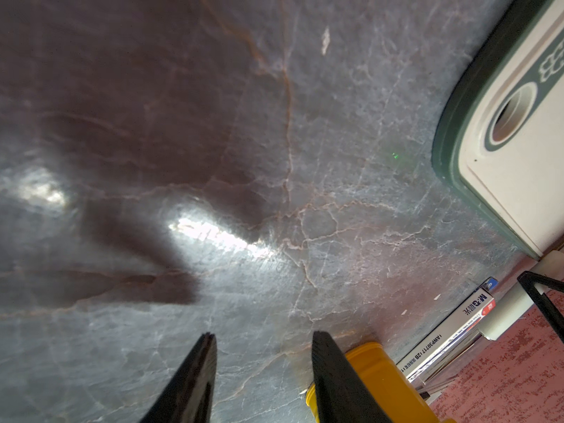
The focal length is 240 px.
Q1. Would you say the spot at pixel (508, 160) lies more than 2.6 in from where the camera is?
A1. yes

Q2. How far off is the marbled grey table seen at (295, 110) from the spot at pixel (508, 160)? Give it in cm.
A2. The distance is about 14.3 cm.

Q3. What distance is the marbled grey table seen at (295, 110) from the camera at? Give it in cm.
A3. Roughly 7.8 cm.

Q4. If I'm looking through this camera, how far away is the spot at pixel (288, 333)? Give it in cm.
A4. It's about 15.2 cm away.

